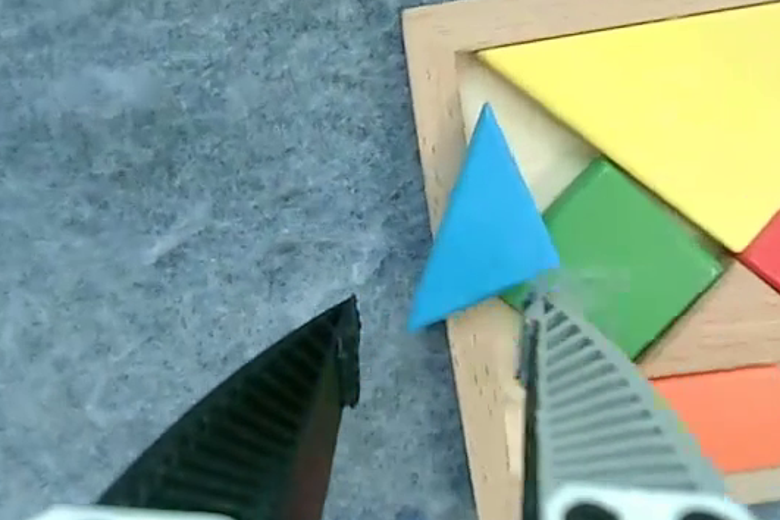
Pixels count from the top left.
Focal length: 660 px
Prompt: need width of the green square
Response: Approximately 3.6 cm.

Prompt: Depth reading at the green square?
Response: The depth is 13.7 cm.

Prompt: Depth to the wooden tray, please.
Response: That's 13.2 cm.

